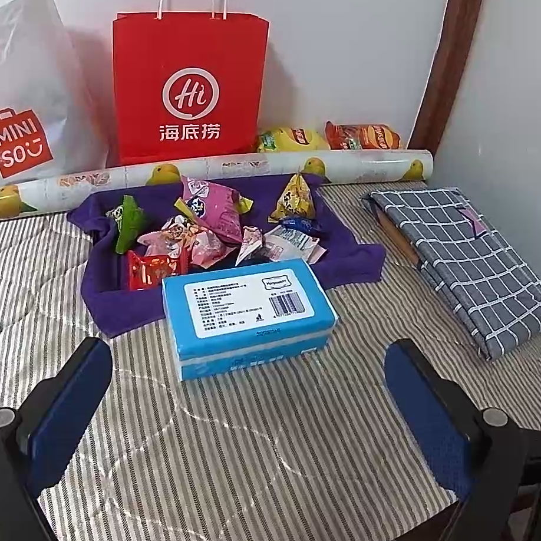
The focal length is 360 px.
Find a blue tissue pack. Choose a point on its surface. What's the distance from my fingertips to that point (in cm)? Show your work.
Where the fingertips would meet: at (247, 336), depth ≈ 13.1 cm
Blue tissue pack: at (236, 317), depth ≈ 32.3 cm
Ahead = object depth - fingertip depth = 32.3 - 13.1 = 19.2 cm
Right of the fingertips ≈ -1.0 cm
Down from the fingertips ≈ 3.4 cm
Straight-line distance = √(ahead² + right² + down²) = √(19.2² + (-1.0)² + 3.4²) = 19.5 cm
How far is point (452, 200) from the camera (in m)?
0.60
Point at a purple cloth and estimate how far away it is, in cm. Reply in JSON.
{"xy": [115, 310], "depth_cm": 34.8}
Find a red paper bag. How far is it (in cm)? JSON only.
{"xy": [187, 73], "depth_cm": 47.6}
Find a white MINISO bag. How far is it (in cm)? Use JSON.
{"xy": [4, 83], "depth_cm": 35.9}
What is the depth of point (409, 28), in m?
0.62
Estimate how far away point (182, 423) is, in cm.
29.3
